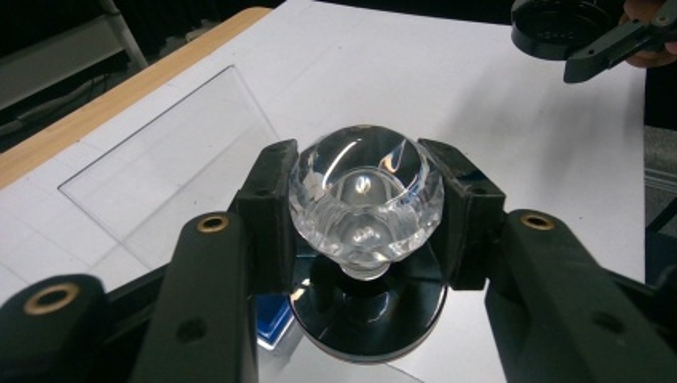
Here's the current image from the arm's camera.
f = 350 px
Between the surface at 554,284 and the surface at 158,88, the one that lies farther from the camera is the surface at 158,88.
The range offset of the surface at 59,21 beyond the surface at 580,200 is 110 cm.
Looking at the surface at 636,134 and the surface at 80,117, the camera sits closer to the surface at 636,134.
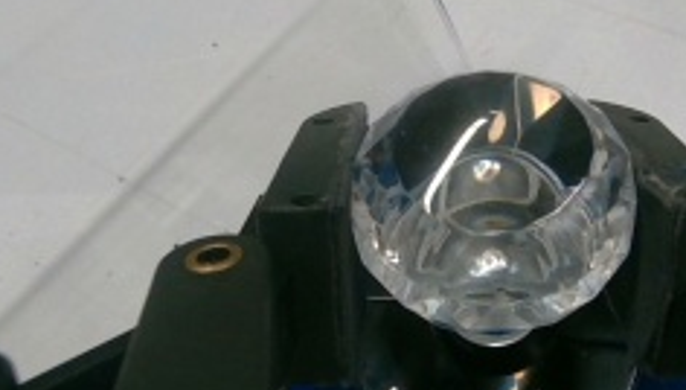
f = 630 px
Between the surface at 507,269 and the surface at 263,167, the one that lies farther from the camera is the surface at 263,167.
The range offset of the surface at 498,10 beyond the surface at 446,146 is 10 cm.
Looking at the surface at 4,280 and the surface at 286,260, the camera sits closer to the surface at 286,260.
